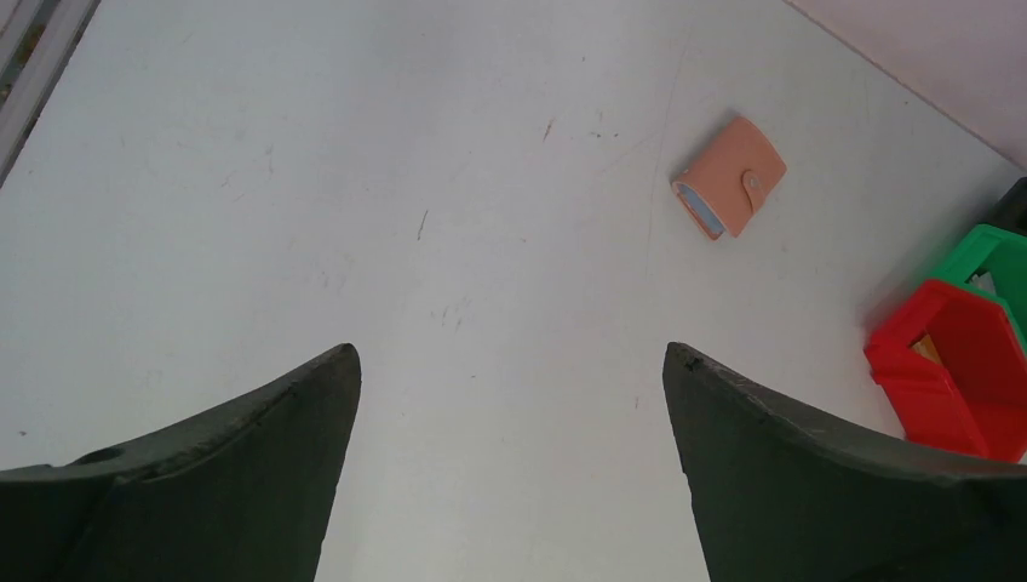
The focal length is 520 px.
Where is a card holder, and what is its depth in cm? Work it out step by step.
Pixel: (728, 176)
Edges: (694, 221), (767, 139)
Apparent span = √((767 - 694)² + (221 - 139)²) = 110 px
Real span ≈ 11.2 cm
Distance = focal length × real span / apparent span = 520 × 11.2 / 110 = 52.9 cm
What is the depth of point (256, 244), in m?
0.362
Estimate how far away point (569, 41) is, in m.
0.467
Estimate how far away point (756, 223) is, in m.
0.529
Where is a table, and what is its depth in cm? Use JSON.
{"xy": [363, 181], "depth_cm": 39.2}
